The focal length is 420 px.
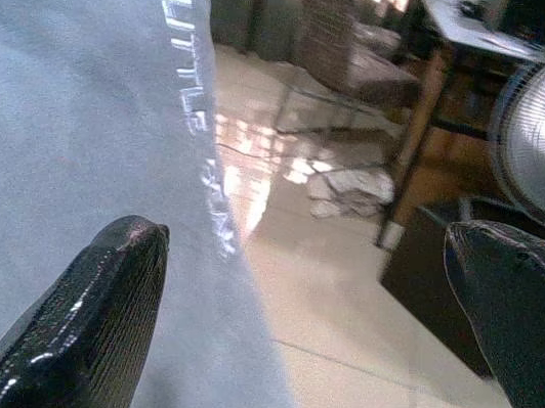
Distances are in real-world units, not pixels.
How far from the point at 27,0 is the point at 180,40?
0.228 feet

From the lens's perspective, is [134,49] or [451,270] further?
[134,49]

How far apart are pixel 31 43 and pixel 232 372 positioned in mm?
182

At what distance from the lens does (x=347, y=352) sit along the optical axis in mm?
1004

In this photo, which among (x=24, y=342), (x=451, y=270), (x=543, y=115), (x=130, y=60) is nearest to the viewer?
(x=24, y=342)

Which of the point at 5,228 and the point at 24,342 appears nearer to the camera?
the point at 24,342

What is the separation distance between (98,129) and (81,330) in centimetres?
13.4

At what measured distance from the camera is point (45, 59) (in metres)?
0.166

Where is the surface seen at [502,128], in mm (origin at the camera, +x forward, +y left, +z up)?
(890, -494, 163)

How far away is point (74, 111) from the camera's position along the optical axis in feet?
0.559

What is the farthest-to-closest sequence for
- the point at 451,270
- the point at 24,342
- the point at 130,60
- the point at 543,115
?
the point at 543,115, the point at 130,60, the point at 451,270, the point at 24,342

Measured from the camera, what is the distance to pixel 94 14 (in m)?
0.178

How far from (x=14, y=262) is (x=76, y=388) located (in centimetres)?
10.7

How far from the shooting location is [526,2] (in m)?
1.047

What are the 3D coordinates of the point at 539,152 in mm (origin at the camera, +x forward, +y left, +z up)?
(866, -559, 107)

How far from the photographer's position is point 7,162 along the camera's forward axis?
0.497ft

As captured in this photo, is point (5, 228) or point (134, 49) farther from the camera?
point (134, 49)

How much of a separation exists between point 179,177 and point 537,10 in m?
1.201

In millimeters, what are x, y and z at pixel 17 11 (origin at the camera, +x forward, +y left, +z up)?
(160, 97, 73)

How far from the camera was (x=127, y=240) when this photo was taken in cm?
8.1

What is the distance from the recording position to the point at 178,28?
211 millimetres

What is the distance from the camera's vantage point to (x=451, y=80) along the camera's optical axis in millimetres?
1016

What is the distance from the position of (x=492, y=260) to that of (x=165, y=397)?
171 mm
